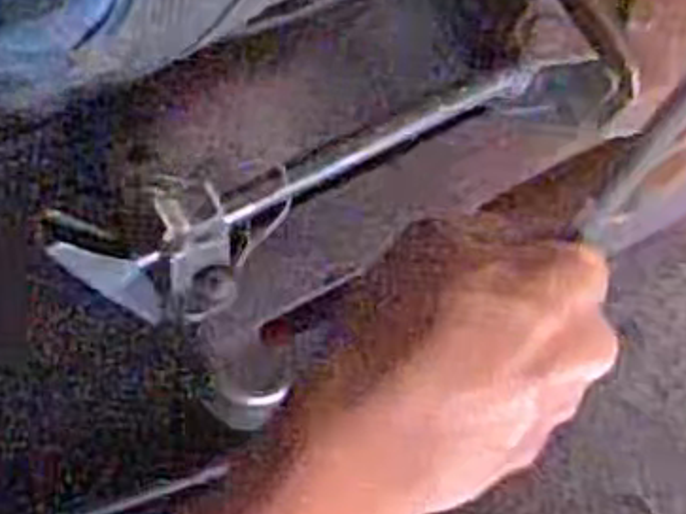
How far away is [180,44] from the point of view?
619 mm

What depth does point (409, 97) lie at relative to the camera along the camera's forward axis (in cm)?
65.3

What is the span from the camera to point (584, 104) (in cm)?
63.9

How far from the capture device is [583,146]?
2.102 feet

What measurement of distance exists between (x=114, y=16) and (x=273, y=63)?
0.128 metres

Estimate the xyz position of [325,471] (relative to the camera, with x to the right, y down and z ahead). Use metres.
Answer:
(-0.005, 0.064, 0.359)

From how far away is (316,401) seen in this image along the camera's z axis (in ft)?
1.221

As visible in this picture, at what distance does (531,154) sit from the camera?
0.649 m

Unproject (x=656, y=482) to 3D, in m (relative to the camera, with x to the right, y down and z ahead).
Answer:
(0.177, 0.129, 0.716)

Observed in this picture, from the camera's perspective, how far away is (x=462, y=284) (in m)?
0.382

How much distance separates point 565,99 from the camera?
0.641m

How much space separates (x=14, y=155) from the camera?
2.301 feet

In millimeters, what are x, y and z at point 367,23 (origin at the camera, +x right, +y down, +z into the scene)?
(12, -126, 671)
